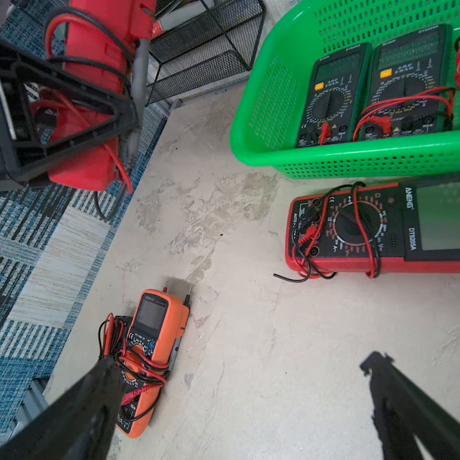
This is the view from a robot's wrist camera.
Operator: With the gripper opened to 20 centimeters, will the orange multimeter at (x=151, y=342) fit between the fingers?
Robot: Yes.
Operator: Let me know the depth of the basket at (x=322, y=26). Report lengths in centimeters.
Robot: 39.0 centimeters.
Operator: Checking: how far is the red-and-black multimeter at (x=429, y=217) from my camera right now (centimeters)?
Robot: 23.9 centimeters.
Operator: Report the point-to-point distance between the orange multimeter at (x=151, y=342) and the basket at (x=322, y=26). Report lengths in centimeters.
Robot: 50.1 centimeters.
